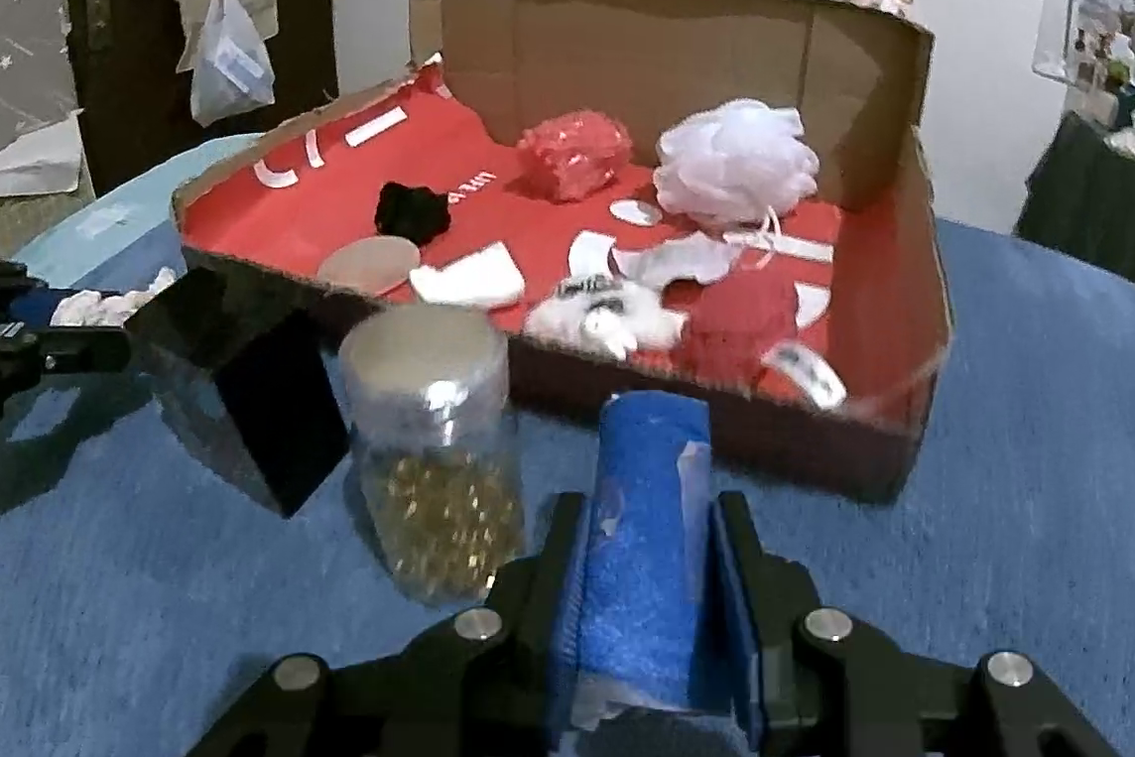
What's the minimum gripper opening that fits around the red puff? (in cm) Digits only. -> 7.0
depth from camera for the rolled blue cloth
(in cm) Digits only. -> 10.5
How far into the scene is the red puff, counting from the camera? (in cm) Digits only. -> 34.3
